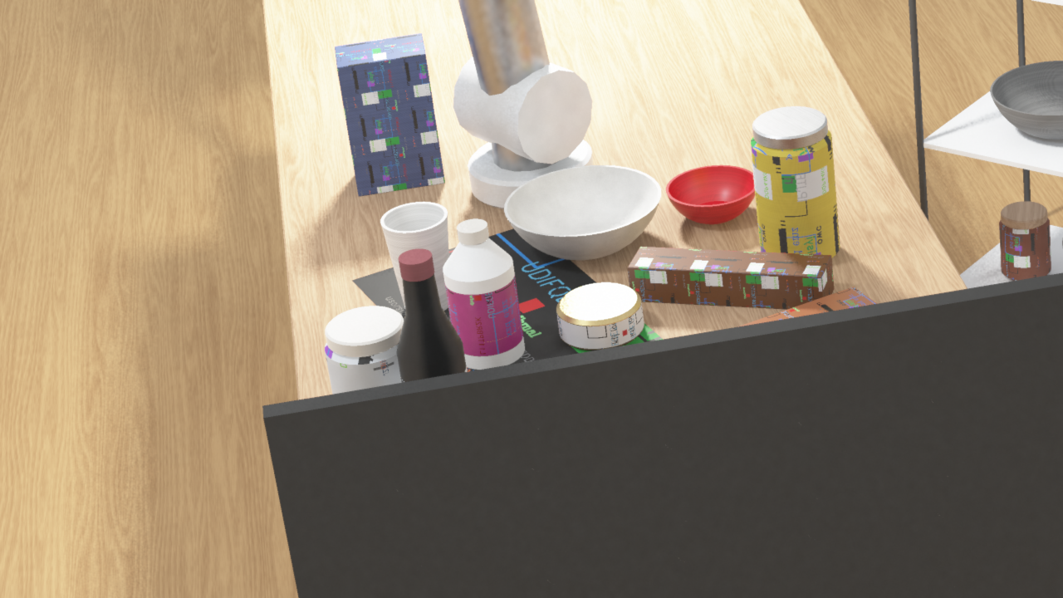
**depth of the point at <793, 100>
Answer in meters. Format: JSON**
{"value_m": 3.11}

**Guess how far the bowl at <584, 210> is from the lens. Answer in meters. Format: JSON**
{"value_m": 2.90}

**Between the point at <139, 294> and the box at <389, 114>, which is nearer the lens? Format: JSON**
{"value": "box at <389, 114>"}

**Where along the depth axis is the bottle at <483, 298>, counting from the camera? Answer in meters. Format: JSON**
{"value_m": 2.60}

